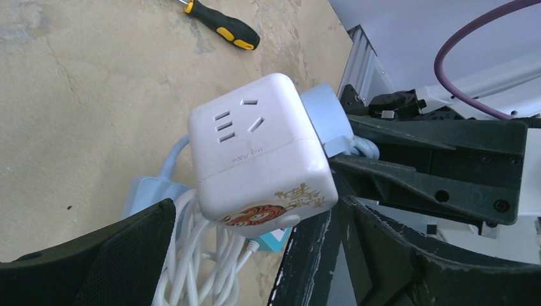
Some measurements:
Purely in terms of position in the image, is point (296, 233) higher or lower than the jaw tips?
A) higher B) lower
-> B
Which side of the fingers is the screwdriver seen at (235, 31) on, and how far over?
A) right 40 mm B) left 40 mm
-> B
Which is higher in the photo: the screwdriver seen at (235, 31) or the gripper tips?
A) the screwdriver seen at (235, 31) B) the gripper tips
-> A
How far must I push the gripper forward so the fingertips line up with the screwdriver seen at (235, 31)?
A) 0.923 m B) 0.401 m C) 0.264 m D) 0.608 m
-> C
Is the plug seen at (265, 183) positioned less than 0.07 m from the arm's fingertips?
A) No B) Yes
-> B
